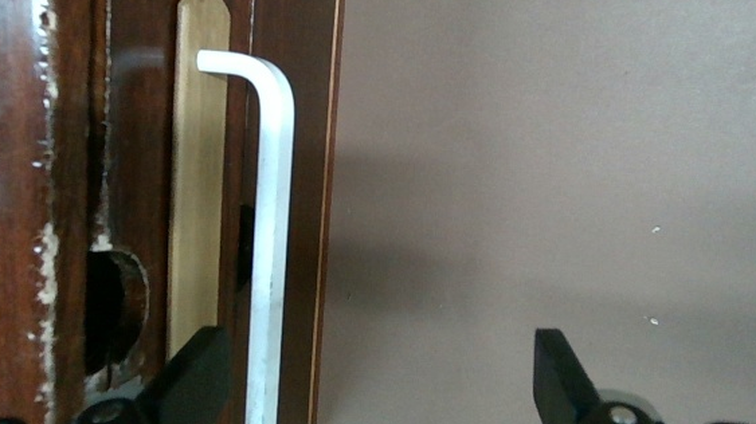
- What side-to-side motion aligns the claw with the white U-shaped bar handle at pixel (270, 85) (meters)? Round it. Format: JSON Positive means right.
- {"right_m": -0.04}
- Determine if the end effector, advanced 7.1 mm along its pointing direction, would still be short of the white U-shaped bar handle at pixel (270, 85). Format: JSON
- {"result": true}
